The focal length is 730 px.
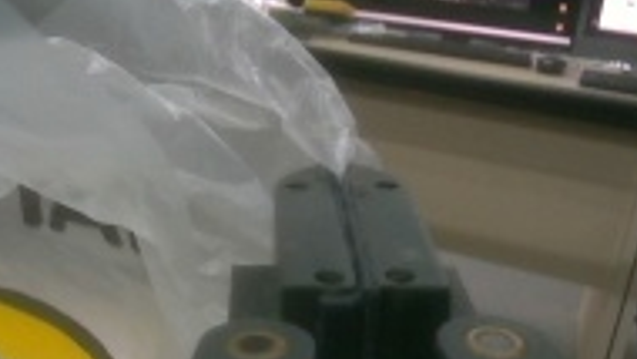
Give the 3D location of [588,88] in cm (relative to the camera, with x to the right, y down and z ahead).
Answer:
(53.3, -18.0, 148.5)

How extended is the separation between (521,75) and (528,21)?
386mm

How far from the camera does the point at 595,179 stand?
1.588 metres

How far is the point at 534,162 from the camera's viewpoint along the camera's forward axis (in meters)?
1.625

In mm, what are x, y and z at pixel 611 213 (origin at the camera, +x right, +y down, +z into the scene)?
(622, 71, 1596)

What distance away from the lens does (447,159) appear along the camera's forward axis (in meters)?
1.690

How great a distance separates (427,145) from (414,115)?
0.077 metres

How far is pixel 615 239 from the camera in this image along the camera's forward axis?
1615 millimetres

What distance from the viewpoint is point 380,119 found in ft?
5.594

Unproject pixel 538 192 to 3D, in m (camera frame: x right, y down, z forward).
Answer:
(0.482, 0.030, 1.648)

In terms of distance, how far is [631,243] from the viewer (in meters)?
1.592

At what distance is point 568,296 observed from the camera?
2433mm

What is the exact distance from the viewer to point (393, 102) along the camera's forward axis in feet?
5.512

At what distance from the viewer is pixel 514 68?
5.514ft

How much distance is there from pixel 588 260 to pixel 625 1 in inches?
23.60
